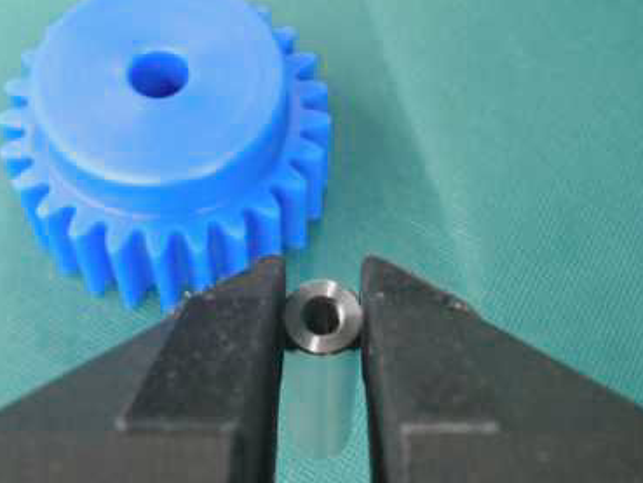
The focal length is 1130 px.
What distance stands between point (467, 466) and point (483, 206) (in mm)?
209

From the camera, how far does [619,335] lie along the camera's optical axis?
0.914ft

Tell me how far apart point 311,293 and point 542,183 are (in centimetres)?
16.8

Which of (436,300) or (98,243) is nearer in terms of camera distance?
(436,300)

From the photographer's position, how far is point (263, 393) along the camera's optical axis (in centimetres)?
12.6

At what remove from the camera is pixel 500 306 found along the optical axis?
0.924 ft

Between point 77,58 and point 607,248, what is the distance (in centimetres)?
14.0

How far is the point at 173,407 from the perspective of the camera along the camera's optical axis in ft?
0.331

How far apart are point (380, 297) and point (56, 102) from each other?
14.5cm

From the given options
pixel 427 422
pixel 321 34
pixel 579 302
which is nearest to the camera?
pixel 427 422

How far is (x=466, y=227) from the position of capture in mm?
292

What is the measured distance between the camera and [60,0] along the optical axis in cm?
32.5

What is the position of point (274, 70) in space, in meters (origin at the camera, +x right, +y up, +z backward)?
(-0.011, 0.039, -0.260)

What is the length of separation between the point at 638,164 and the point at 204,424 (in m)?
0.229

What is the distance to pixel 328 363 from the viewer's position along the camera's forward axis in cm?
14.5

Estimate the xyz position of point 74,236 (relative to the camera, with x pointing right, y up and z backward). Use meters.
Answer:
(-0.056, 0.001, -0.255)

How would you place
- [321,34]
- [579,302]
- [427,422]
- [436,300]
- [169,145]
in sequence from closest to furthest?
[427,422] → [436,300] → [169,145] → [579,302] → [321,34]

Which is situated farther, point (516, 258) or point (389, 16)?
point (389, 16)

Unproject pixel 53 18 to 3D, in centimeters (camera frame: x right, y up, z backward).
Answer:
(-7.6, 6.3, -32.1)

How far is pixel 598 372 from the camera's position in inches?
10.78

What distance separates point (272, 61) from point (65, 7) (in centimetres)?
9.1

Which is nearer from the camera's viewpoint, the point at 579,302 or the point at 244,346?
the point at 244,346

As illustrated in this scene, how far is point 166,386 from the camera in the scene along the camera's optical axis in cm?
10.5
